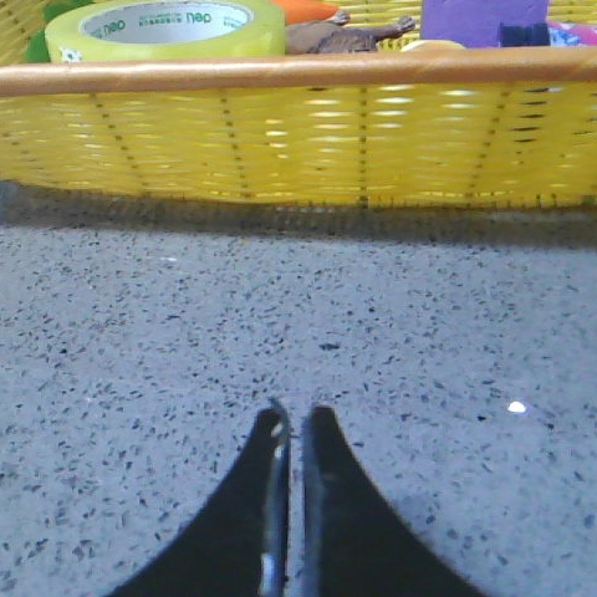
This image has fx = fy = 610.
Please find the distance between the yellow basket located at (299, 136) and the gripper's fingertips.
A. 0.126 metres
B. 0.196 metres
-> A. 0.126 metres
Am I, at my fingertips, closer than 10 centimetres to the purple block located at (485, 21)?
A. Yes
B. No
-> B. No
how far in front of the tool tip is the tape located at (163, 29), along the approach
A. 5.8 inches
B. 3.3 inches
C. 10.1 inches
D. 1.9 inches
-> C. 10.1 inches
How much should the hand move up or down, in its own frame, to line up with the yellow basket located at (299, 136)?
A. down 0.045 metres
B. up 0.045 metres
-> B. up 0.045 metres
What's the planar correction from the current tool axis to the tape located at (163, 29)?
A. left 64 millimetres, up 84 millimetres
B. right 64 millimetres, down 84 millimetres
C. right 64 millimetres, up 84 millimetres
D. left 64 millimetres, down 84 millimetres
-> A. left 64 millimetres, up 84 millimetres
